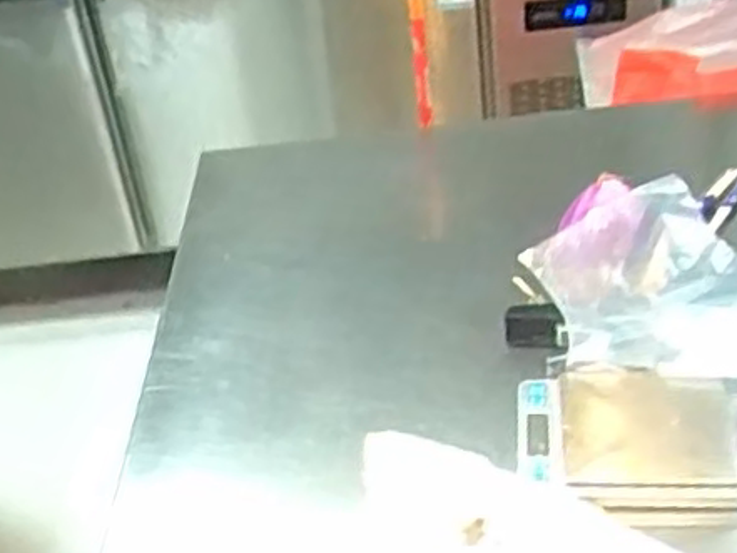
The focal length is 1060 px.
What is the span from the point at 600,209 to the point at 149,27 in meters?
1.442

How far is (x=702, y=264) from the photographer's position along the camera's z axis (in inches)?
28.92

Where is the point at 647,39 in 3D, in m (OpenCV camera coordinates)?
(0.338, -0.288, 1.276)

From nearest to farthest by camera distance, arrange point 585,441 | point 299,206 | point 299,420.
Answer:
point 585,441 < point 299,420 < point 299,206

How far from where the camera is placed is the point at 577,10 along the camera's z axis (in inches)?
74.63

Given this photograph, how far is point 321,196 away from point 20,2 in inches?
48.77

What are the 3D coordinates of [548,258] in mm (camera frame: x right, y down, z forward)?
(126, -13, 733)

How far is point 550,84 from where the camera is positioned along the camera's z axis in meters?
2.023

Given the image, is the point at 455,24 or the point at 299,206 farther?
the point at 455,24

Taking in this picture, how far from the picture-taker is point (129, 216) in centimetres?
231.6

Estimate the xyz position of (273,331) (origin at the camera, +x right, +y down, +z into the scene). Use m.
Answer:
(-0.071, 0.041, 0.791)

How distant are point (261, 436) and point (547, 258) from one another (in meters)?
0.230

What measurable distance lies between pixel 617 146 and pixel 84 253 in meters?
1.617

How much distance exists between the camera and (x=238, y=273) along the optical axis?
890 mm

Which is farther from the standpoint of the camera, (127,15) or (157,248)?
(157,248)

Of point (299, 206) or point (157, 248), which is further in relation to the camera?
point (157, 248)

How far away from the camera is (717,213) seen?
33.55 inches

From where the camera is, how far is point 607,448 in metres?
0.612

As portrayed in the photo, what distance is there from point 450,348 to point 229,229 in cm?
28.7

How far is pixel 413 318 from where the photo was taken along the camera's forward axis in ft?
2.635

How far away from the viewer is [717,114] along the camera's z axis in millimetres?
1046

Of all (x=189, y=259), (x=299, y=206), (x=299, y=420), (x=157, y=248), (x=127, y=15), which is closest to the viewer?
(x=299, y=420)

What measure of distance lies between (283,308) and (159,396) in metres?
0.136
